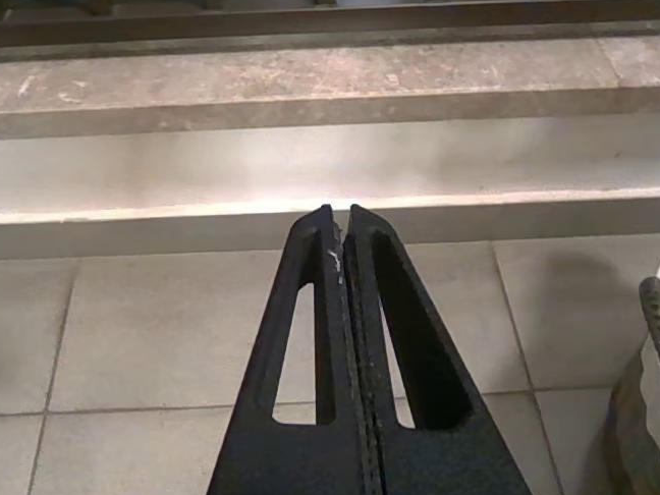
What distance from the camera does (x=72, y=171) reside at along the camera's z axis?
0.815 meters

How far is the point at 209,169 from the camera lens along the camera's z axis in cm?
83.3

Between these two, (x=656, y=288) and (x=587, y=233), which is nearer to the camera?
(x=656, y=288)

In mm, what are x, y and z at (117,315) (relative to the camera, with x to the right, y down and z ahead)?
(-281, 88, 859)

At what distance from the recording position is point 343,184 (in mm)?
870

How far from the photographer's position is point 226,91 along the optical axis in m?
0.732

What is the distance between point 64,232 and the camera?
874mm

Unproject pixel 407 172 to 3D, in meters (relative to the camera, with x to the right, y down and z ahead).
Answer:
(0.097, -0.097, 0.864)

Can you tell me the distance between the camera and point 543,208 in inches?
35.95

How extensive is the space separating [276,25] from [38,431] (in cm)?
54.5

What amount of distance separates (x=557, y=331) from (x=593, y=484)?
196mm

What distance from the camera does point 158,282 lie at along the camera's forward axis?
0.893 metres

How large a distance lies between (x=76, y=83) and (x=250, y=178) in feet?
0.780

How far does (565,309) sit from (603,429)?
166 mm

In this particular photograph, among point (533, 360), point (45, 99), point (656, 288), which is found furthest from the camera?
point (533, 360)

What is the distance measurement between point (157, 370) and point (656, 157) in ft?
2.243

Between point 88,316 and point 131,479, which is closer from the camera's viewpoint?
point 131,479

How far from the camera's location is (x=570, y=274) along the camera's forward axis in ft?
3.023

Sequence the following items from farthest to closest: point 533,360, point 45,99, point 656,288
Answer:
point 533,360
point 45,99
point 656,288

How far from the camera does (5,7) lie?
2.395 feet

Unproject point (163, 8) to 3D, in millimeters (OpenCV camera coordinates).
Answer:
(-189, -270, 740)

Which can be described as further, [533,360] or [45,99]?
[533,360]

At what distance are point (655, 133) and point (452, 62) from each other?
0.279 m
